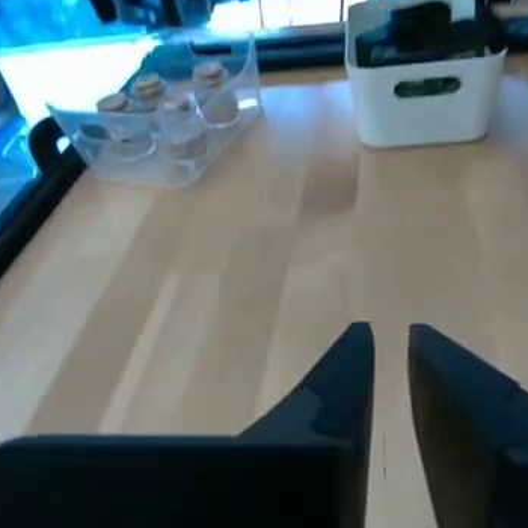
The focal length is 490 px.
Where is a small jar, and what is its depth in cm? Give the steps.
Pixel: (211, 76)
Edge pixels: (204, 62), (226, 126)
Size in the image = sqrt((226 - 204)**2 + (126 - 62)**2) = 68 px
Physical size ~ 6.9 cm
Distance from the camera = focal length * physical size / size in the image = 490 * 6.9 / 68 = 49.7 cm
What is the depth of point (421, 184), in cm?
42.1
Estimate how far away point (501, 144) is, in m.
0.45
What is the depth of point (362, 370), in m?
0.08
